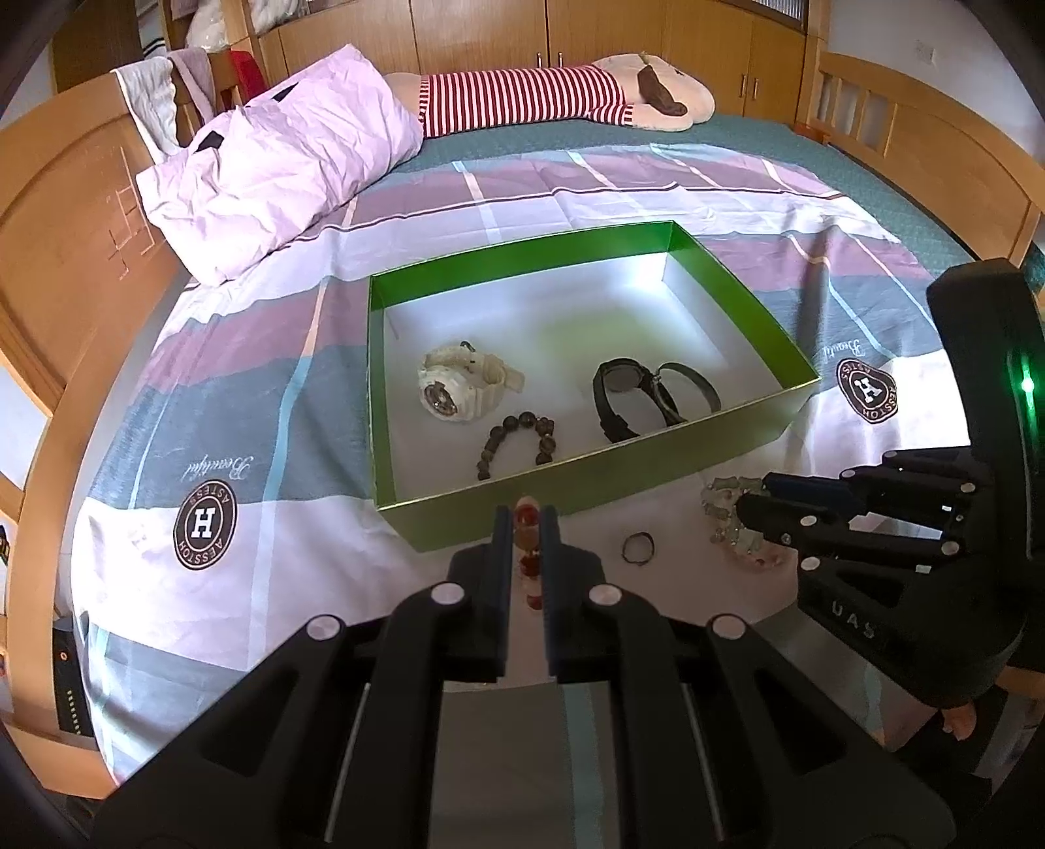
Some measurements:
the white watch aperture needed: 3 in
the green box at (611, 473) to the white watch at (462, 384) straight line: 5 in
larger camera distance the green box or the white watch: The white watch
depth to the striped plush toy: 29 in
